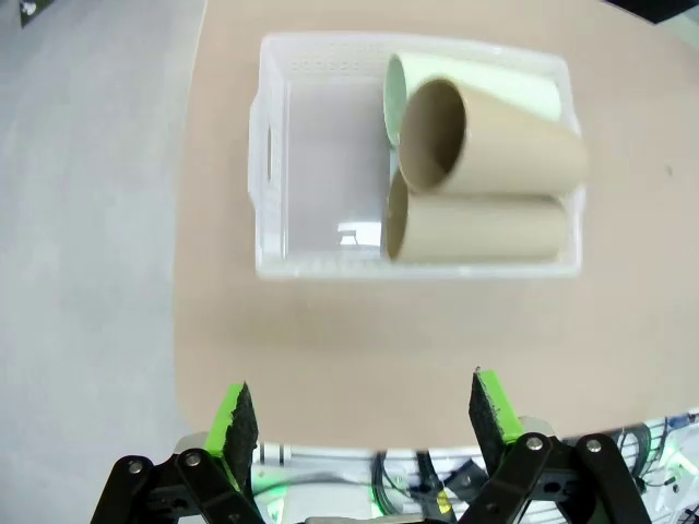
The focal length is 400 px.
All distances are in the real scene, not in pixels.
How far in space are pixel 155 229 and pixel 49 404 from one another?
0.896m

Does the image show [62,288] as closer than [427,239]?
No

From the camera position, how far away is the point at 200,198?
1.233 feet

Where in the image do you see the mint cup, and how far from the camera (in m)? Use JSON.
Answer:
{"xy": [481, 94], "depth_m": 0.232}

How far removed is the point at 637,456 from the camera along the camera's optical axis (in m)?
0.570

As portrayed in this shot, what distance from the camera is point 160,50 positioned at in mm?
1175

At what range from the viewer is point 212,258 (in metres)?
0.380

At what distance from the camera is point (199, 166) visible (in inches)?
14.70

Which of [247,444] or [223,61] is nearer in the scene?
[247,444]

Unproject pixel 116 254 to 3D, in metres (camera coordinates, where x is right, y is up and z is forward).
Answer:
(-0.803, 0.044, 1.206)

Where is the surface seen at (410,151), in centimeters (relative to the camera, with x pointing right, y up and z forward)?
(4.7, 9.0, 29.5)

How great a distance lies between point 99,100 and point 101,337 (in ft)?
2.860

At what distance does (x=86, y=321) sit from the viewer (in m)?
1.210

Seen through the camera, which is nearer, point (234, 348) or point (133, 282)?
point (234, 348)

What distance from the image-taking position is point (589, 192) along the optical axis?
1.267ft

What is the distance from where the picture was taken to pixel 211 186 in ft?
1.231

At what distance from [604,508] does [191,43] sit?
1.541 meters

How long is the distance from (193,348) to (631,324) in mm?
513
